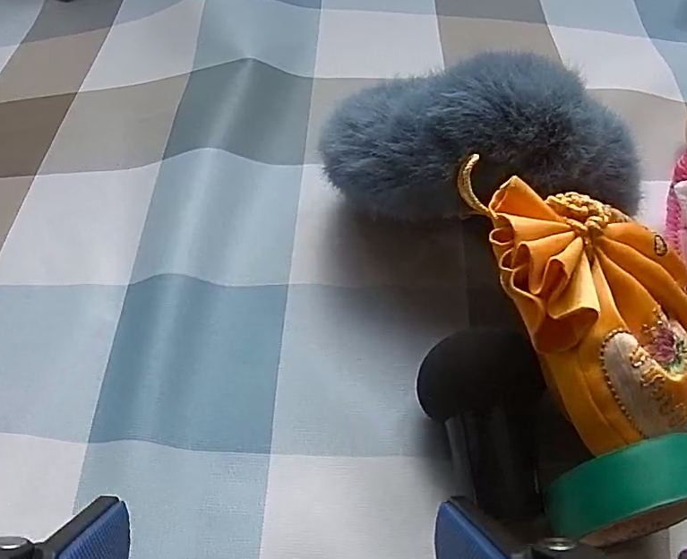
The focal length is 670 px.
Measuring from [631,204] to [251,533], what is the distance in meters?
0.157

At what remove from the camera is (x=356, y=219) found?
25.2cm

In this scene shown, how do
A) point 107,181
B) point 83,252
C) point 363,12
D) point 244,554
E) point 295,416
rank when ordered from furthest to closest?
point 363,12 > point 107,181 > point 83,252 > point 295,416 > point 244,554

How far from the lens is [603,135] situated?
0.632ft

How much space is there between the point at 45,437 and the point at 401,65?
234mm

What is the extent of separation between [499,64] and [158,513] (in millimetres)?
171

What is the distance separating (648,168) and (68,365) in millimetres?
248

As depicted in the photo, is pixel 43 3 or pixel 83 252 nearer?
pixel 83 252

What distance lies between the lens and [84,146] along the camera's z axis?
289 millimetres

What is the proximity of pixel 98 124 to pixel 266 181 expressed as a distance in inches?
3.83

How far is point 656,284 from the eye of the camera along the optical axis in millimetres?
166

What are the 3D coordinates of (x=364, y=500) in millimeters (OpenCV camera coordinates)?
(7, 64, 188)

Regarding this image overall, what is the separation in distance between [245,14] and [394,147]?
175 millimetres

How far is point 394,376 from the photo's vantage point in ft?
0.696

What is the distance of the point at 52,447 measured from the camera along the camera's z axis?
19.9 cm

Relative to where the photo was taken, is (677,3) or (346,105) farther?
(677,3)

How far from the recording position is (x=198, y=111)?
28.9 cm

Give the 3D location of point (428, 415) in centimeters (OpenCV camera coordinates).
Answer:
(2.5, 3.9, 19.0)

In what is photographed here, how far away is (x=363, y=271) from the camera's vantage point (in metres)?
0.237

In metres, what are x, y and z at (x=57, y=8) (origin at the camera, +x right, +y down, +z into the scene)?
(-0.179, -0.181, 0.381)

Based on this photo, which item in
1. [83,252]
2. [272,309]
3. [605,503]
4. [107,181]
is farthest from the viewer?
[107,181]

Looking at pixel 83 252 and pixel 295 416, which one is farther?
pixel 83 252

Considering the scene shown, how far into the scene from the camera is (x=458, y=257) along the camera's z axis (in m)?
0.240
